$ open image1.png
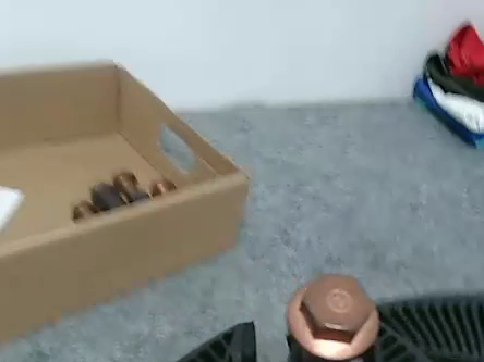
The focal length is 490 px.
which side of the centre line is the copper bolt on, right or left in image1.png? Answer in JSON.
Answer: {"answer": "right"}
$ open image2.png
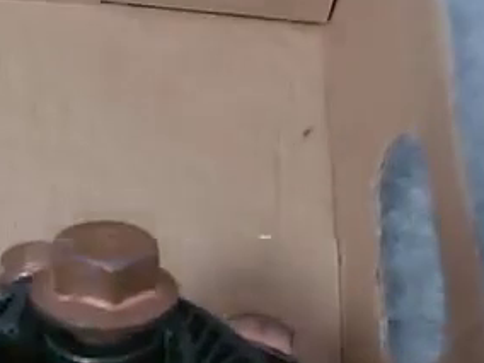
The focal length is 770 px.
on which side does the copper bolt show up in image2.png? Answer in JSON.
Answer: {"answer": "left"}
